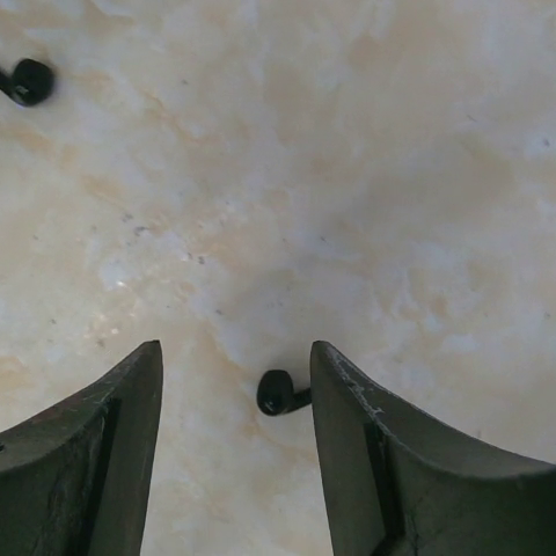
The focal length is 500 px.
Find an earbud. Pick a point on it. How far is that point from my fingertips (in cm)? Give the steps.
Where the fingertips would meet: pixel (237, 350), depth ≈ 14.9 cm
Earbud: pixel (279, 400), depth ≈ 20.0 cm
Forward = object depth − fingertip depth = 20.0 − 14.9 = 5.1 cm
Right of the fingertips ≈ 1.6 cm
Down from the fingertips ≈ 2.7 cm
Total distance = √(forward² + right² + down²) = √(5.1² + 1.6² + 2.7²) = 6.0 cm
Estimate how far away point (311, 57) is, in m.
0.192
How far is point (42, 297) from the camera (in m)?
0.212
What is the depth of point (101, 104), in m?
0.201
